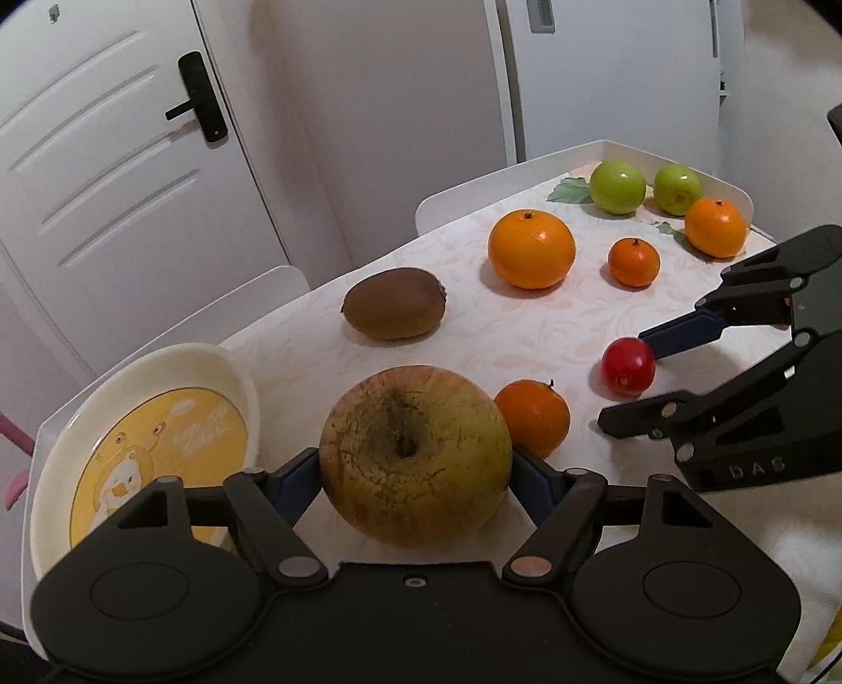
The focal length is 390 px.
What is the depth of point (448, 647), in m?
0.044
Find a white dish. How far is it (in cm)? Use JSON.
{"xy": [158, 436], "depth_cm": 23.1}
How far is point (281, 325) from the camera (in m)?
0.291
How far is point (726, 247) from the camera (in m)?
0.240
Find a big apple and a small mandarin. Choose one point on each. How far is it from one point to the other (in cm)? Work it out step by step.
Big apple: at (416, 455), depth ≈ 12.6 cm
Small mandarin: at (534, 415), depth ≈ 17.3 cm
Offset across the image ≈ 5.4 cm
Depth offset = 17.3 − 12.6 = 4.7 cm
Distance = √(offset across the image² + depth offset²) = √(5.4² + 4.7²) = 7.2 cm
